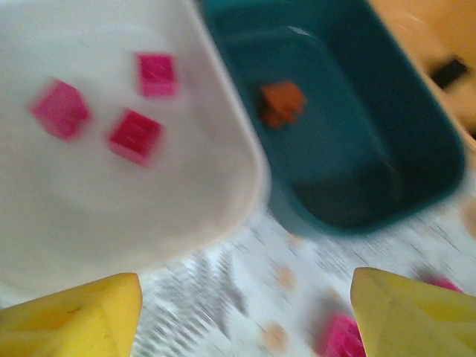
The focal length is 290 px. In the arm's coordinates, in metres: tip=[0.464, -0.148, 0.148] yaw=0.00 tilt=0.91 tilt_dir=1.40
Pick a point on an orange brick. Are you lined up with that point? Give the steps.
Orange brick: at (282, 103)
Going straight down, the gripper lands at: (206, 301)
Error right in the picture ≈ 0.054 m
Error up in the picture ≈ 0.153 m
Picture right, in the arm's axes = (cos(yaw), sin(yaw)) = (cos(0.00), sin(0.00)) = (1.000, 0.000)
Picture up, in the arm's axes = (-sin(yaw), cos(yaw)) = (0.000, 1.000)
Move = error right * picture right + error up * picture up = 0.054 * (1.000, 0.000) + 0.153 * (0.000, 1.000) = (0.054, 0.153) m
Goal = tip + move = (0.464, -0.148) + (0.054, 0.153) = (0.518, 0.005) m
Distance to move = sqrt(0.054^2 + 0.153^2) = 0.162 m
Lined up (within 0.02 m)? 0.162 >= 0.02, so no
